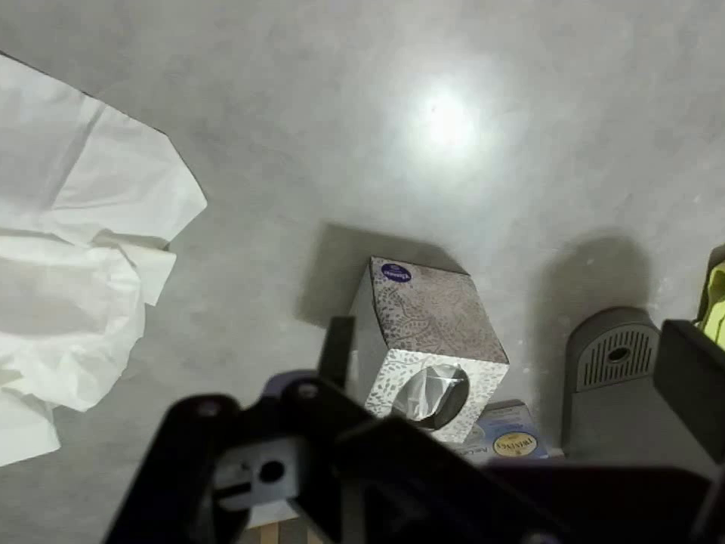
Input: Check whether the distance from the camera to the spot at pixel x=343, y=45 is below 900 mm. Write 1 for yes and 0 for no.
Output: 1
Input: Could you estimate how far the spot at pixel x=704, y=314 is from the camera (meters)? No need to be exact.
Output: Looks like 0.64 m.
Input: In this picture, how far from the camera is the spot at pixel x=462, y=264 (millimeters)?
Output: Around 560 mm.
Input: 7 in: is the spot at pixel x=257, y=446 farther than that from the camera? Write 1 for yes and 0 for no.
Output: 0
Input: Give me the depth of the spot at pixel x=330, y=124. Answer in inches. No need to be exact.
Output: The depth is 18 in.
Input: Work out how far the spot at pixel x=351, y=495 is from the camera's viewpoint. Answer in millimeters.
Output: Looks like 97 mm.
